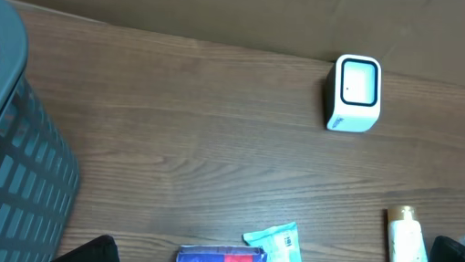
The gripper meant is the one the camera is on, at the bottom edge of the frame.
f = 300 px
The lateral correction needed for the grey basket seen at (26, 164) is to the left.
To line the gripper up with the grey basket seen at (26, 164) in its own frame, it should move 23.5 centimetres to the left and 6.8 centimetres down.
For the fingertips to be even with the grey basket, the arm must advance 17.7 centimetres.
